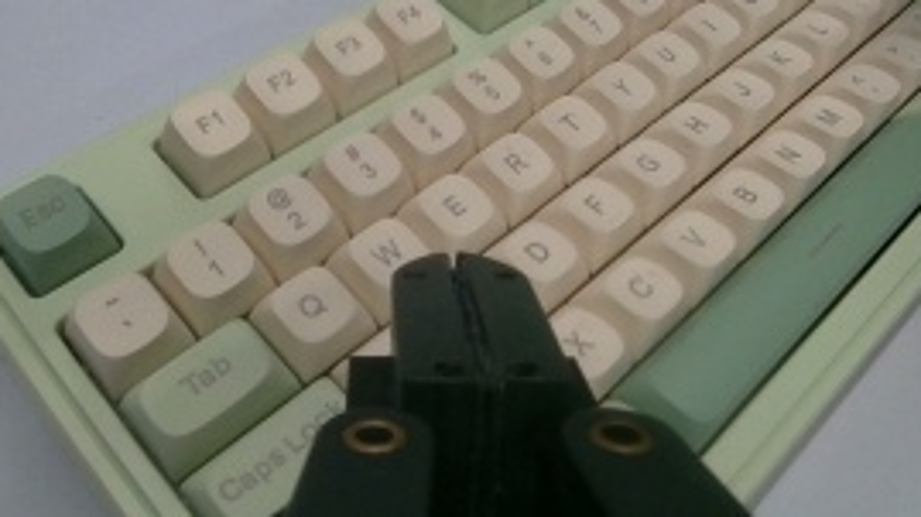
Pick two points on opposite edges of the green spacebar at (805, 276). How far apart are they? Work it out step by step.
True span ≈ 1.7 cm
Opposite edges: (770, 241), (830, 301)
Apparent span = √((830 − 770)² + (301 − 241)²) = 85 px
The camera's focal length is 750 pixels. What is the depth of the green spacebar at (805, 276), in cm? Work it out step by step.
Depth = focal length × true span / apparent span = 750 × 1.7 / 85 = 15.0 cm
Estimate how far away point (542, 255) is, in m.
0.150
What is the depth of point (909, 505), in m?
0.154
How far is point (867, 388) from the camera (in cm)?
16.9
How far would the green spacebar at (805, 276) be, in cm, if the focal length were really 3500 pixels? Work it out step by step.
Depth = focal length × true span / apparent span = 3500 × 1.7 / 85 = 70.0 cm
